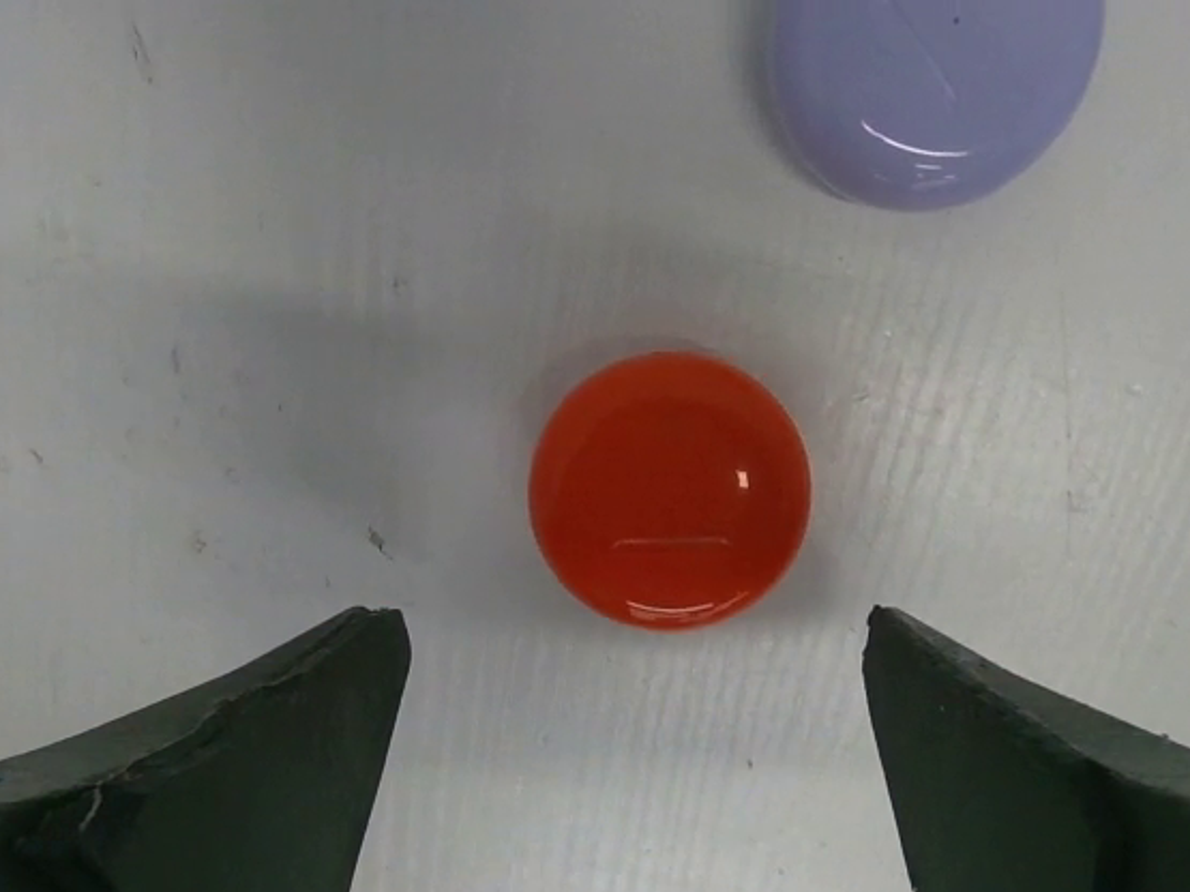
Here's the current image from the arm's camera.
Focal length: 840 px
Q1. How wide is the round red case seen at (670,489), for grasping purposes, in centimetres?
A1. 4.8 cm

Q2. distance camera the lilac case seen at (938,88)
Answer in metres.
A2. 0.123 m

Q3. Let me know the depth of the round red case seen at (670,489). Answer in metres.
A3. 0.140 m

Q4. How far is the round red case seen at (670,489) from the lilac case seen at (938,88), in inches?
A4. 2.8 in

